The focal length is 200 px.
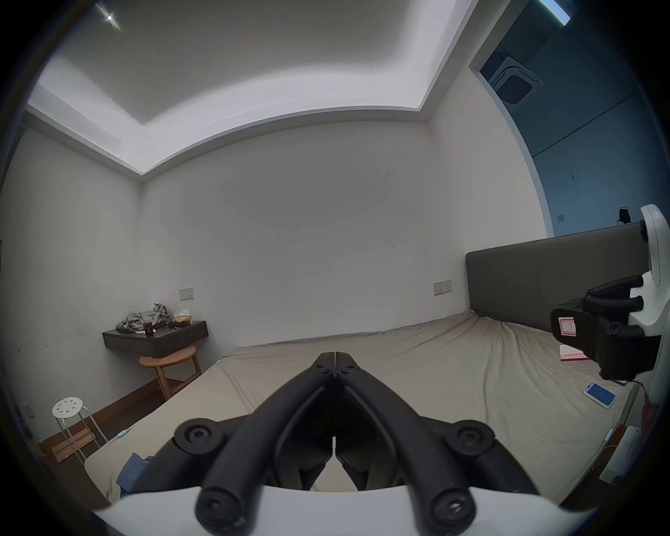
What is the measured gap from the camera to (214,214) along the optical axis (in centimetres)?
147.6

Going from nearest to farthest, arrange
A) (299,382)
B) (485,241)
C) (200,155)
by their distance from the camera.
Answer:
(299,382)
(485,241)
(200,155)

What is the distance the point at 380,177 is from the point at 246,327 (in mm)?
1649

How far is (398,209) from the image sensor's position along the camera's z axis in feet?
4.924

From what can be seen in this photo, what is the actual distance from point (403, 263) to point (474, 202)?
0.780 metres

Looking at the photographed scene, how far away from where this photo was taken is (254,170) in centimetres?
149.3

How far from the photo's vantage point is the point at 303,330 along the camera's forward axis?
1.466 metres

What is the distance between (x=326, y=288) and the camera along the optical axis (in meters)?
1.476

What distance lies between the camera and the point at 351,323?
147.3cm

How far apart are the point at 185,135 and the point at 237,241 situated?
59.33 inches

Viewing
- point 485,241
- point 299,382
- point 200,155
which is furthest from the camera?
point 200,155

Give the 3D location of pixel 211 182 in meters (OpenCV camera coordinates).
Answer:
(-1.142, -0.795, 1.483)

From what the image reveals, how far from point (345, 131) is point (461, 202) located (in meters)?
1.207

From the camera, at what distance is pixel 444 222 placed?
150.3 centimetres

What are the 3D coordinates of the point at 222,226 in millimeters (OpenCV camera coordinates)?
(-954, -358, 1475)

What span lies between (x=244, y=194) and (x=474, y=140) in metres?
1.896

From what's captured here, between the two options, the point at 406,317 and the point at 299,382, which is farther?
the point at 406,317

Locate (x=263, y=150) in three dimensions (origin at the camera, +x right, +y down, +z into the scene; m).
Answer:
(-0.644, -1.066, 1.500)

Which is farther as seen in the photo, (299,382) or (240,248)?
(240,248)

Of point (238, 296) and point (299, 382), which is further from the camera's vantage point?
point (238, 296)

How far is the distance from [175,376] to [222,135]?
2.163 metres

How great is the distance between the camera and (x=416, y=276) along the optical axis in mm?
1489

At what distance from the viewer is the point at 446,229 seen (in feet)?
4.928
